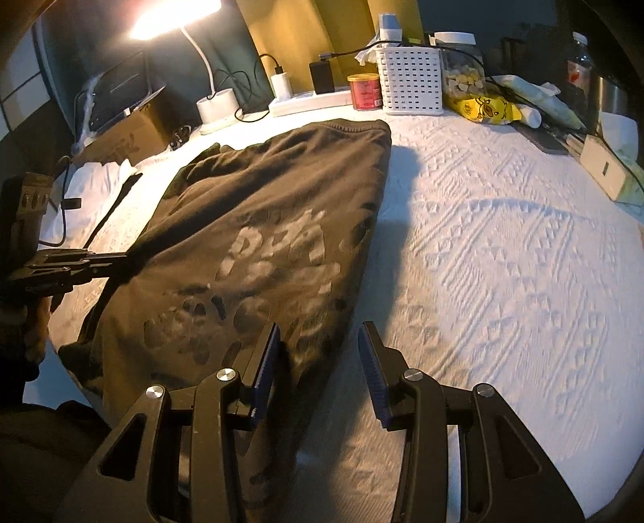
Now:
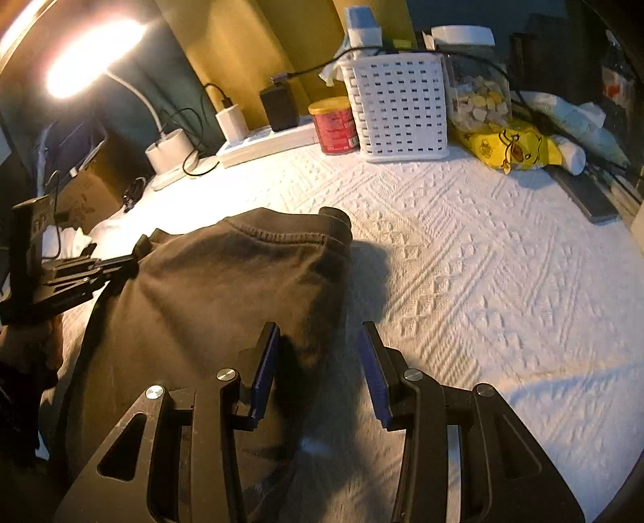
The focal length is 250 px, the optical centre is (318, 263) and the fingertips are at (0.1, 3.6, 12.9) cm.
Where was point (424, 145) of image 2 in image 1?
[426, 105]
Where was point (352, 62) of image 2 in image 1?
[384, 49]
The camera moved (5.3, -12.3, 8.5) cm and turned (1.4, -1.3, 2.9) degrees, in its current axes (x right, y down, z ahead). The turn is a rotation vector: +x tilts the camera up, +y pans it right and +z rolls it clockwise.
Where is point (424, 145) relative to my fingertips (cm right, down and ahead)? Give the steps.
Match in image 1: (426, 105)
Lens distortion: too large to triangulate
Depth by eye ≈ 21.5 cm
Right of the camera ≈ 10.7 cm
Down from the camera ≈ -11.8 cm
Offset = (right, down, depth) − fingertips = (10.7, -11.8, 21.5) − (0.1, 3.6, 12.9) = (10.6, -15.4, 8.6) cm
Between the fingers? no
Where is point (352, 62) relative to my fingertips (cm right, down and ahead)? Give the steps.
Match in image 1: (384, 49)
Lens distortion: too large to triangulate
Depth by eye ≈ 16.5 cm
Right of the camera ≈ 3.0 cm
Down from the camera ≈ -17.6 cm
Offset = (right, down, depth) − fingertips = (3.0, -17.6, 16.5) − (0.1, 3.6, 12.9) = (2.9, -21.2, 3.6) cm
Between the fingers? no
